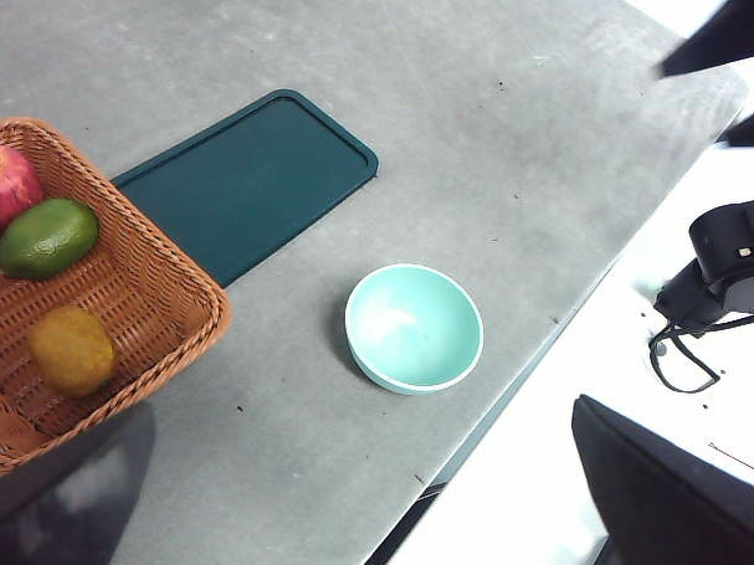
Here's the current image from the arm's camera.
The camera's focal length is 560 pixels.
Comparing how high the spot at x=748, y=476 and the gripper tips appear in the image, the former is lower.
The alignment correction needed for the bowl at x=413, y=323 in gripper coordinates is 4.4 centimeters right and 15.8 centimeters down.
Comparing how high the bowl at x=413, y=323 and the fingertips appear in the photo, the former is higher.
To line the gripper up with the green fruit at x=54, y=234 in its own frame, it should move 25.3 centimeters left and 5.6 centimeters down.
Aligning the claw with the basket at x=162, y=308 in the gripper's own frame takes 17.7 centimeters left and 12.4 centimeters down.
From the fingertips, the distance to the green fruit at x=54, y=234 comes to 42.4 centimeters.
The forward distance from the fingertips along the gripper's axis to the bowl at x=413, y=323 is 38.4 centimeters.
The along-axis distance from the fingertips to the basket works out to 34.2 centimeters.
